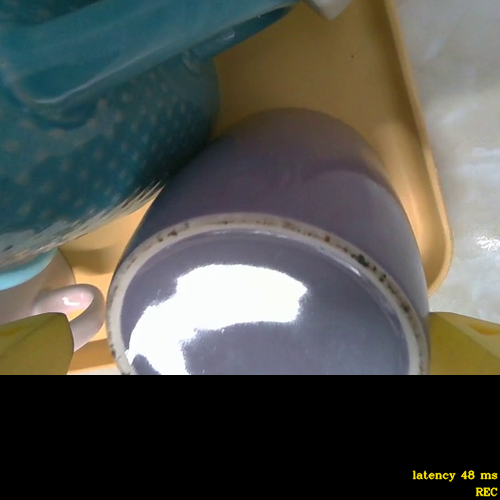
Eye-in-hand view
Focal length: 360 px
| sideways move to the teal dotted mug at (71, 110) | left by 3.4cm |
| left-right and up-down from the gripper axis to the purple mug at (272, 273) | right by 0.5cm; up by 2.6cm |
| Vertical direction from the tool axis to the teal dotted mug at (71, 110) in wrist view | up |
